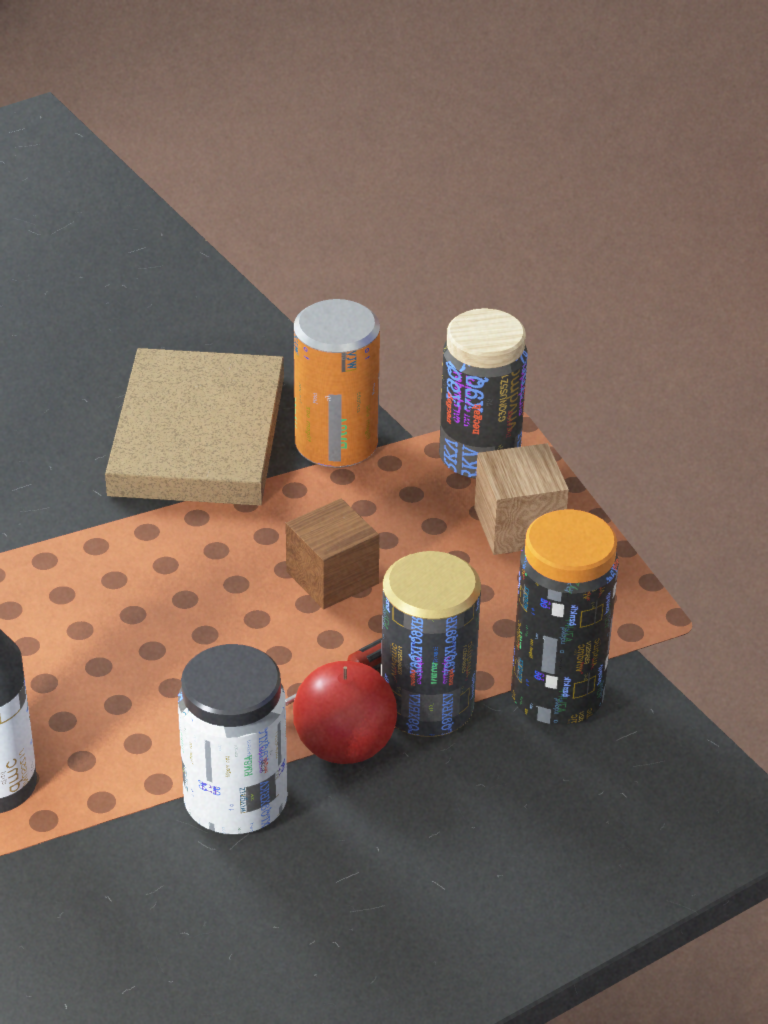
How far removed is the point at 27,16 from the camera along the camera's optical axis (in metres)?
3.938

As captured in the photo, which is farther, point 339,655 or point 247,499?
point 247,499

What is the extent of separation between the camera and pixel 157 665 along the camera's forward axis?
1666 mm

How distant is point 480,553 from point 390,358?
4.926 feet

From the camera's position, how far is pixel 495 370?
5.749 ft

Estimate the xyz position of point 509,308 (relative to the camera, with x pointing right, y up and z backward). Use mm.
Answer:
(180, 292, -3333)

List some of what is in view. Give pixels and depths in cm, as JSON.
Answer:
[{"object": "box", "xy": [196, 427], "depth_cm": 183.1}, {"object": "jar", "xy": [481, 387], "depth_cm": 175.8}]

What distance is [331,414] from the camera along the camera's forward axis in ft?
5.881

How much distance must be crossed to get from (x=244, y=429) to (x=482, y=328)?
21.0 centimetres

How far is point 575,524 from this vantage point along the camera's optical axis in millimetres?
1558

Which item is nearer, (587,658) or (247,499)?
(587,658)

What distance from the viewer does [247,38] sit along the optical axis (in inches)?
153.30

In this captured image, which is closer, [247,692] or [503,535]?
[247,692]

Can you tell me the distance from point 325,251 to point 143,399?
5.271ft

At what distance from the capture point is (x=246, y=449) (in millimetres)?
1811

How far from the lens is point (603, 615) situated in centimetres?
156.3

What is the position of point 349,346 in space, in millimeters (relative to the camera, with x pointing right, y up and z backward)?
(-26, 125, -1754)

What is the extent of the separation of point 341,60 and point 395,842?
2496 millimetres
